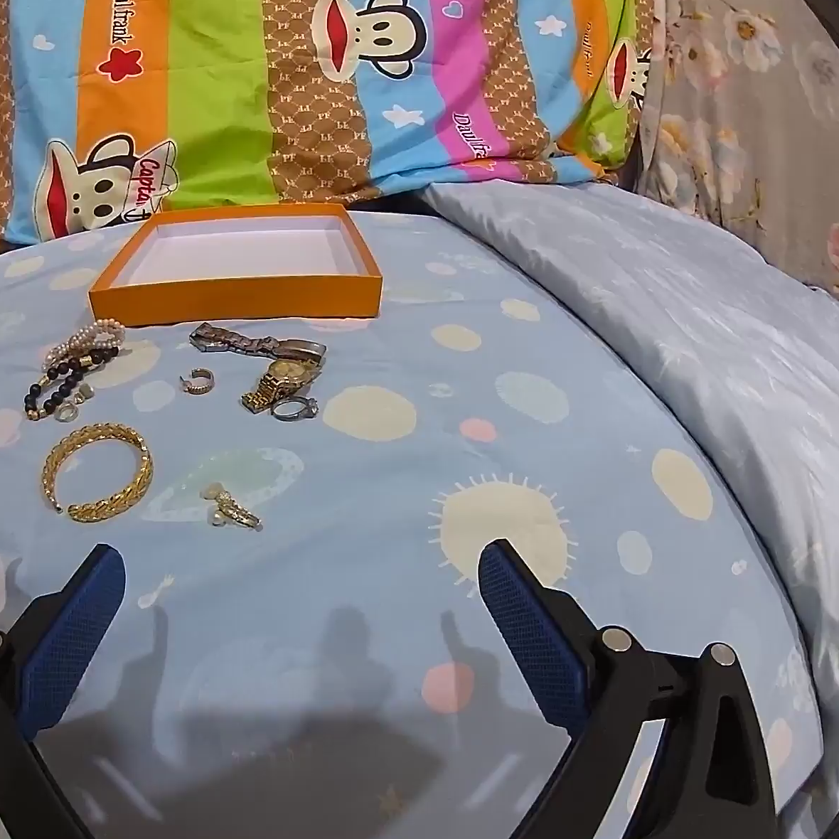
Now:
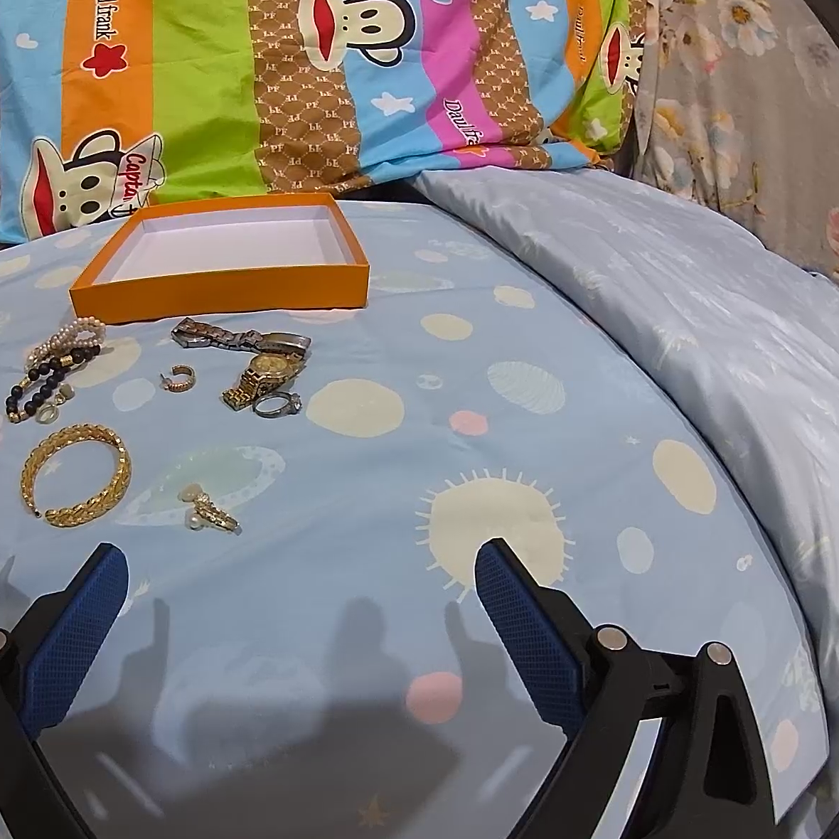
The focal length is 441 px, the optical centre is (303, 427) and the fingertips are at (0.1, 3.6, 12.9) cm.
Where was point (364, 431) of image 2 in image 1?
[379, 435]
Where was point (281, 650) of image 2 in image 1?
[299, 646]
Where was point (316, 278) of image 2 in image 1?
[330, 287]
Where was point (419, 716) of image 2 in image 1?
[433, 705]
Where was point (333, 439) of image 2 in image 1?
[349, 442]
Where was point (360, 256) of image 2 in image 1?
[372, 267]
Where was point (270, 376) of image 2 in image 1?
[288, 381]
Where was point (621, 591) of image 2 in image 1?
[622, 593]
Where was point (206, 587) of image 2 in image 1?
[229, 583]
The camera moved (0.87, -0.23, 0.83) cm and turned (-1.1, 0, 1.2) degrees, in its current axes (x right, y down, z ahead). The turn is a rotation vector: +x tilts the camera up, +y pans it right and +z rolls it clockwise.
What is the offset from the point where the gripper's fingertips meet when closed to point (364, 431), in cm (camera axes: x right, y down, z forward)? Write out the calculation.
In image 1: (379, 435)
Lens distortion: small
Without the rotation = (379, 435) rotated by (1.1, 0, -1.2) degrees = (379, 425)
Parallax in x = 379 - 364 = 15 px
Pixels from centre = 379 - 303 = 76 px
Depth = (focal length * move right - pixels from centre * move ahead) / parallax = (441 * 0.87 - 76 * 0.83) / 15 = (383.67 - 63.08) / 15 = 320.59 / 15 = 21.4 cm
Right of the camera = (x - centre x) * depth / focal length = (364 - 303) * 21.4 / 441 = 3.0 cm
Down from the camera = (y - centre y) * depth / focal length = (431 - 427) * 21.4 / 441 = 0.2 cm
From the fingertips = (right, down, depth) - fingertips = (3.0, 0.2, 21.4) - (0.1, 3.6, 12.9) = (2.9, -3.4, 8.5) cm
Would the fingertips close on that exact spot? no
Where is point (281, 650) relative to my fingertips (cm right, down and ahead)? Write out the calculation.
In image 1: (299, 646)
Lens distortion: too large to triangulate
Depth ~ 13.5 cm
Right of the camera ~ -0.7 cm
Down from the camera ~ 7.5 cm
From the fingertips = (right, down, depth) - fingertips = (-0.7, 7.5, 13.5) - (0.1, 3.6, 12.9) = (-0.8, 3.9, 0.6) cm
Would the fingertips close on that exact spot? no
